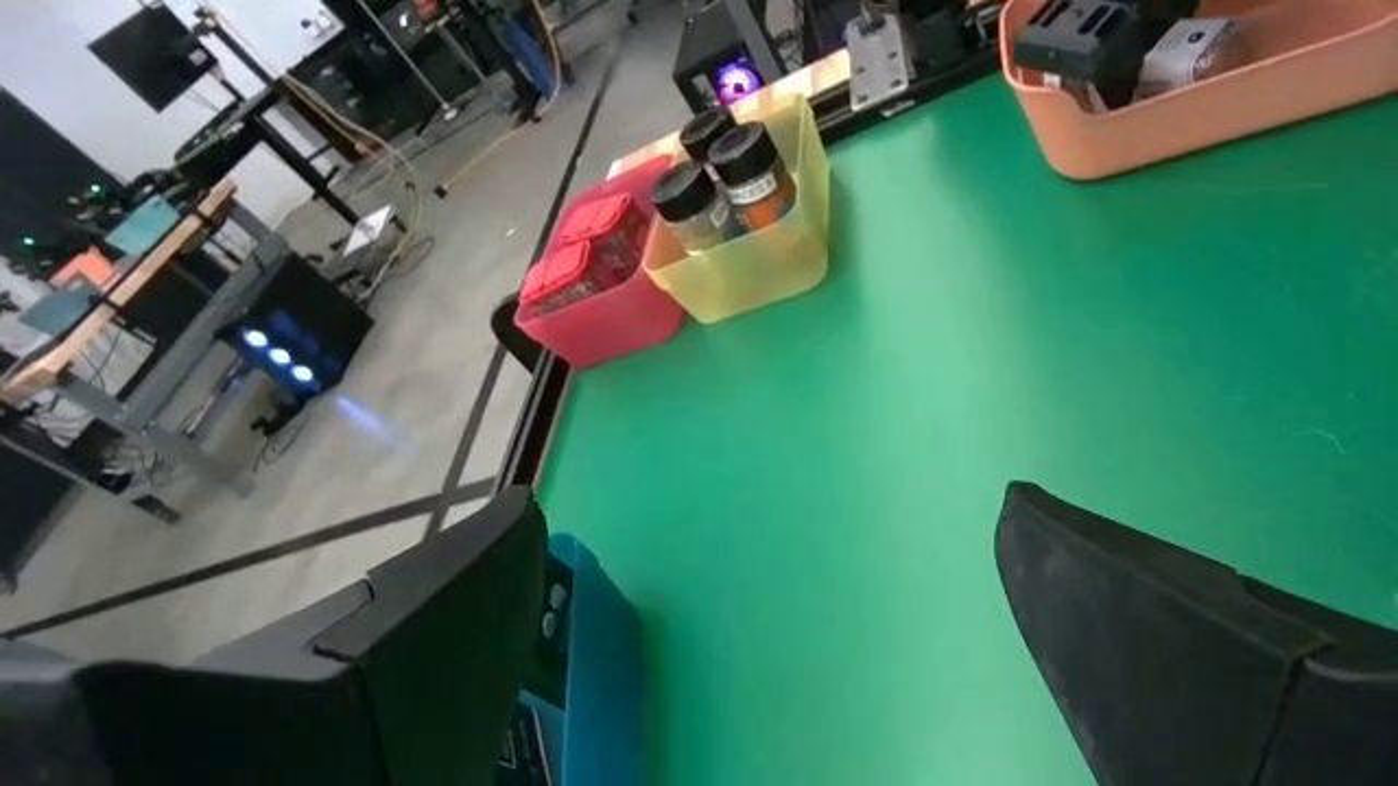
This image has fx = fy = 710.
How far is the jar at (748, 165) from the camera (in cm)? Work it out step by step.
Physical size ≈ 6.8 cm
Opposite edges: (731, 131), (776, 221)
Apparent size = √((776 − 731)² + (221 − 131)²) = 101 px
Depth = focal length × physical size ÷ apparent size = 710 × 6.8 ÷ 101 = 47.8 cm
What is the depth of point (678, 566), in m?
0.416
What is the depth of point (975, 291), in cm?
42.8
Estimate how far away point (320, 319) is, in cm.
324.9
